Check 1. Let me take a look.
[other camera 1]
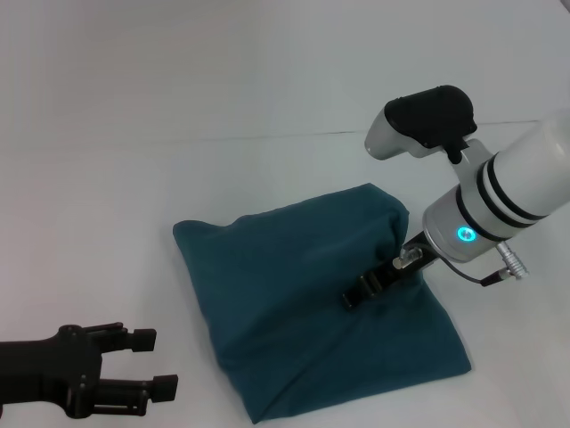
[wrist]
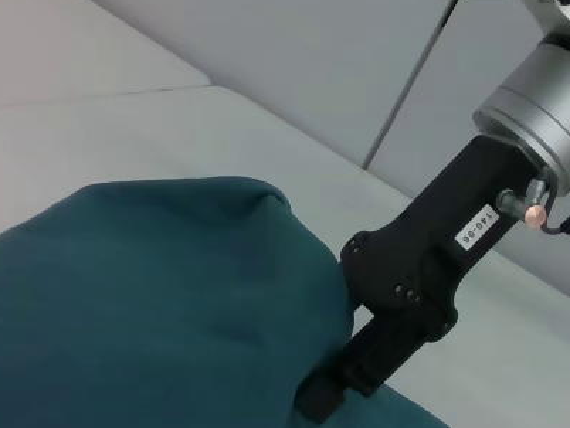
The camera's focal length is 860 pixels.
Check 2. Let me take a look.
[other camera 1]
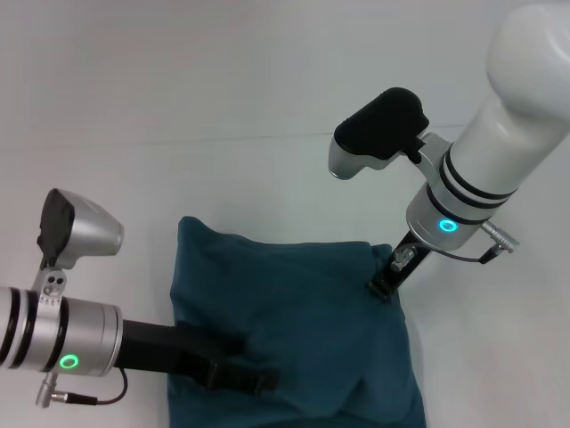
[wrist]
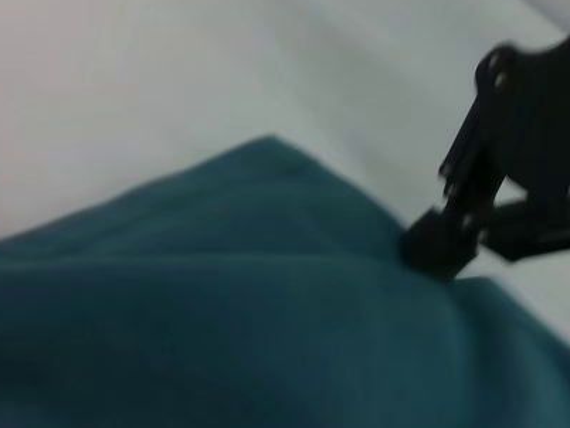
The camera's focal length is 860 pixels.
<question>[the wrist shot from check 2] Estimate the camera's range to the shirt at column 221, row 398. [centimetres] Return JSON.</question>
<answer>{"estimate_cm": 25.7}</answer>
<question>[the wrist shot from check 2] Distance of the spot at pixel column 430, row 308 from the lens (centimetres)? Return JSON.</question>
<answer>{"estimate_cm": 33.6}</answer>
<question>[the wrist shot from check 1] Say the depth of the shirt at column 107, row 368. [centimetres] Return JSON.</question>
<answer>{"estimate_cm": 38.9}</answer>
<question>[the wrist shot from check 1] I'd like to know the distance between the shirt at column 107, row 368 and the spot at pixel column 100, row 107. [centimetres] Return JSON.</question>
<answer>{"estimate_cm": 35.9}</answer>
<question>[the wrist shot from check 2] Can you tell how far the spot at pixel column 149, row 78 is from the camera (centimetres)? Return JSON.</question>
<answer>{"estimate_cm": 36.8}</answer>
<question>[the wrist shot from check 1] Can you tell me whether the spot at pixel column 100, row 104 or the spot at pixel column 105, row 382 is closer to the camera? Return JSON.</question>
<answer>{"estimate": "spot at pixel column 105, row 382"}</answer>
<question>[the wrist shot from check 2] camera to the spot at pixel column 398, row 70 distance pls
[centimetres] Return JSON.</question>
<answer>{"estimate_cm": 50.3}</answer>
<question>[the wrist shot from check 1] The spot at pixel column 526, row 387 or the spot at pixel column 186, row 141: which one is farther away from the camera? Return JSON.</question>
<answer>{"estimate": "spot at pixel column 186, row 141"}</answer>
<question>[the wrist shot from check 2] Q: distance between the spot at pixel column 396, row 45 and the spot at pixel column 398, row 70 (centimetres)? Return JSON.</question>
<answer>{"estimate_cm": 3.2}</answer>
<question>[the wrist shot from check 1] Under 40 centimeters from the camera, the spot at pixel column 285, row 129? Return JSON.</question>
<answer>{"estimate": false}</answer>
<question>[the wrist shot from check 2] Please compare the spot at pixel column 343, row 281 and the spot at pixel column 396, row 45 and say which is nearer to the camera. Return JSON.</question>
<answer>{"estimate": "spot at pixel column 343, row 281"}</answer>
